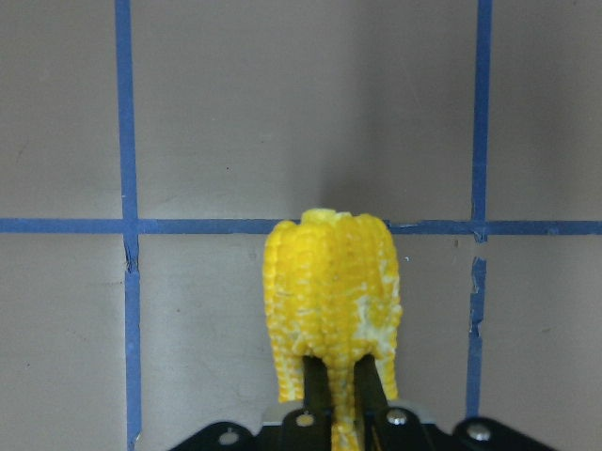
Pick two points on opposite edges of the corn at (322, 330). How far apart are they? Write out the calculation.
Actual size ≈ 4.9 cm
Edge pixels: (269, 334), (397, 325)
Size in pixels = √((397 - 269)² + (334 - 325)²) = 128 px
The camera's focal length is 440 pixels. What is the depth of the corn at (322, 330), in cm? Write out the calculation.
Distance = focal length × actual size / size in pixels = 440 × 4.9 / 128 = 16.8 cm
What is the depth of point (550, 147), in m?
0.301
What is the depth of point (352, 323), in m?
0.157
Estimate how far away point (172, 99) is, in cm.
29.0
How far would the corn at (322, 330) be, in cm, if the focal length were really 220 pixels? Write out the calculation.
Distance = focal length × actual size / size in pixels = 220 × 4.9 / 128 = 8.4 cm
